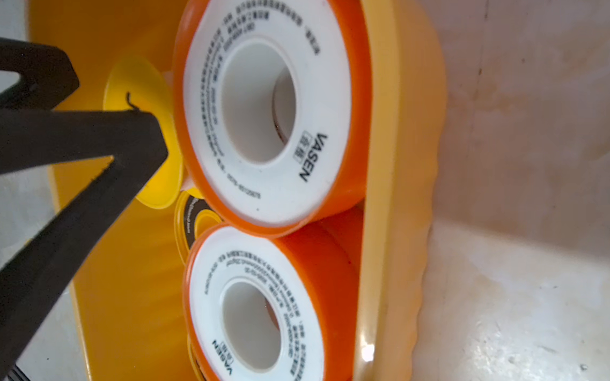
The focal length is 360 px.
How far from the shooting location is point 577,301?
103 millimetres

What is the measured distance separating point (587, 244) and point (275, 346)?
0.368ft

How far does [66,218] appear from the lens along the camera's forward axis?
119 millimetres

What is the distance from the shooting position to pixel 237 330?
14.0 centimetres

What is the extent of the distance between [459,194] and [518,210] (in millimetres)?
21

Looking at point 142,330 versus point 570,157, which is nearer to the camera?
point 570,157

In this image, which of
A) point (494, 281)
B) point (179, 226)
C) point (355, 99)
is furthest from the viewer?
point (179, 226)

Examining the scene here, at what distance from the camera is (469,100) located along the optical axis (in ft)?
0.39

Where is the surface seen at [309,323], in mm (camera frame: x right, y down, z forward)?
(2, 39, 112)

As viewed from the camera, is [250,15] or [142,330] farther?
[142,330]

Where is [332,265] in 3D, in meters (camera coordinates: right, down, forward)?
(0.010, 0.023, 0.118)

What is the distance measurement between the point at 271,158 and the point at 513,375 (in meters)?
0.11

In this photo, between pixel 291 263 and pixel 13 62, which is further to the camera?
pixel 13 62

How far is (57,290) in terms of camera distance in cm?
11.5

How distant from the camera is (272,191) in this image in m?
0.11

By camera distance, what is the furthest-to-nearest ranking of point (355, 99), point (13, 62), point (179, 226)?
point (179, 226)
point (13, 62)
point (355, 99)

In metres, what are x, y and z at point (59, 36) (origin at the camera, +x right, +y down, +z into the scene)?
(-0.097, -0.057, 0.170)

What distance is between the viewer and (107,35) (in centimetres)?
17.7

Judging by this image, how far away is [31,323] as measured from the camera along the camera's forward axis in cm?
11.0

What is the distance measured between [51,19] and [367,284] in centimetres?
16.4

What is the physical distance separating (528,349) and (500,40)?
0.325 feet

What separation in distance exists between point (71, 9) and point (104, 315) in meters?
0.13

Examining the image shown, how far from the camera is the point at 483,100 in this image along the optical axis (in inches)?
4.52
